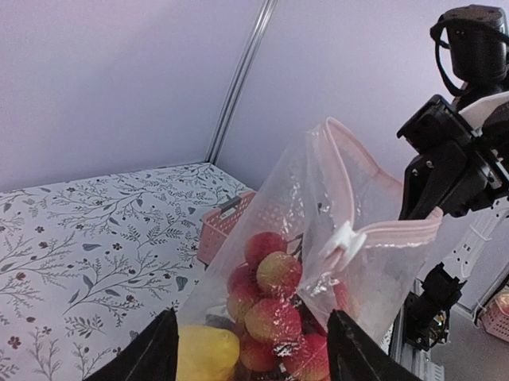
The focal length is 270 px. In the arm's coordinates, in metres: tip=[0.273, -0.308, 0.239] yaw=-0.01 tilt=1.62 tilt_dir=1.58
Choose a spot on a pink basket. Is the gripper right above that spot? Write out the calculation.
Pink basket: at (211, 238)
Going straight down, the gripper lands: below the picture
Offset right in the picture ≈ -0.008 m
Offset up in the picture ≈ 0.302 m
Picture right, in the arm's axes = (cos(yaw), sin(yaw)) = (cos(-0.01), sin(-0.01)) = (1.000, -0.010)
Picture up, in the arm's axes = (-sin(yaw), cos(yaw)) = (0.010, 1.000)
Move = offset right · picture right + offset up · picture up = -0.008 · (1.000, -0.010) + 0.302 · (0.010, 1.000) = (-0.005, 0.302) m
New position = tip + move = (0.273, -0.308) + (-0.005, 0.302) = (0.268, -0.006) m
Distance to move = √((-0.005)² + 0.302²) = 0.302 m
Lined up (within 0.02 m)? 0.302 ≥ 0.02, so no
